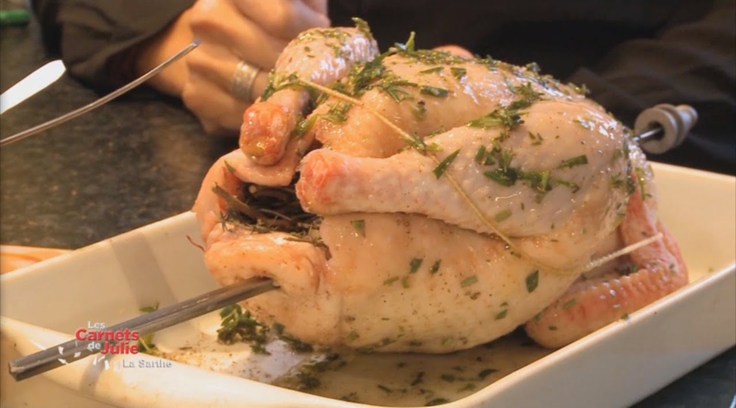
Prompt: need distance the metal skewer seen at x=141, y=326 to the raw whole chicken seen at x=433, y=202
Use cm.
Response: 15.6 centimeters

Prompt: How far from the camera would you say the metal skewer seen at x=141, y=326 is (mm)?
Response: 529 millimeters

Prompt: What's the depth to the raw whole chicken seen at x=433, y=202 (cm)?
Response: 55.2 centimeters

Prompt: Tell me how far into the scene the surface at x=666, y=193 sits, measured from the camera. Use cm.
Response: 77.2 centimeters

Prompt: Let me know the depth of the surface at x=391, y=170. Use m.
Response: 0.541 meters

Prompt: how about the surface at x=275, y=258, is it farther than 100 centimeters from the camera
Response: no

